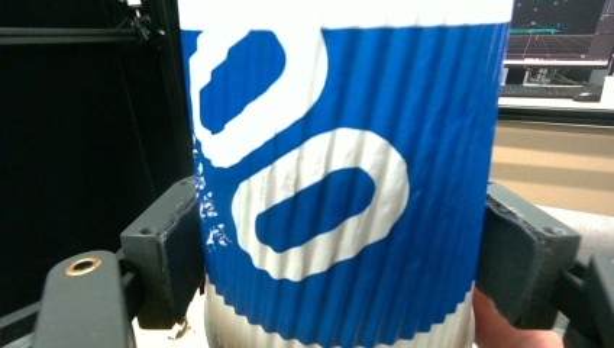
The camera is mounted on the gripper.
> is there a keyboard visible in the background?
Yes, at upper right
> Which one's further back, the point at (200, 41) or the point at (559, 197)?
the point at (559, 197)
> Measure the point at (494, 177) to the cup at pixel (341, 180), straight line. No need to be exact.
approx. 151 cm
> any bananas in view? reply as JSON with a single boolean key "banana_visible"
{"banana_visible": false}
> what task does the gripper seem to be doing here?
It seems to be grasping or lining up on a ribbed container between its two jaws.
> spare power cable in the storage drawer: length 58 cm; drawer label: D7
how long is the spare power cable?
The spare power cable is 58 cm long.
